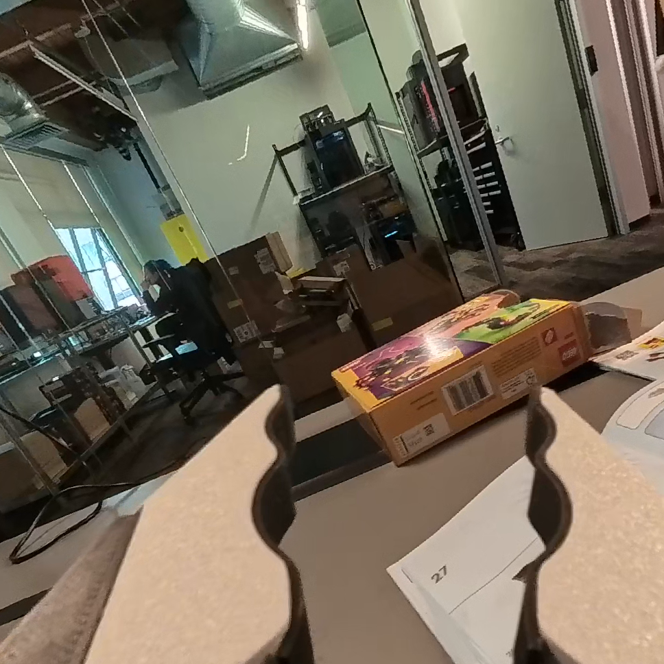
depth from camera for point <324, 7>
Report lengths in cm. 491.2 cm.
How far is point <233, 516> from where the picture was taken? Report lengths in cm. 9.0 cm.
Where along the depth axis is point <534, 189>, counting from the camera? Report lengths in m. 4.587 m.
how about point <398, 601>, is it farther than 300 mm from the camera No.
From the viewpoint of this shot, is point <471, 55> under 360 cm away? No.
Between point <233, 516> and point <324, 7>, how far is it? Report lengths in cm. 538.2 cm.
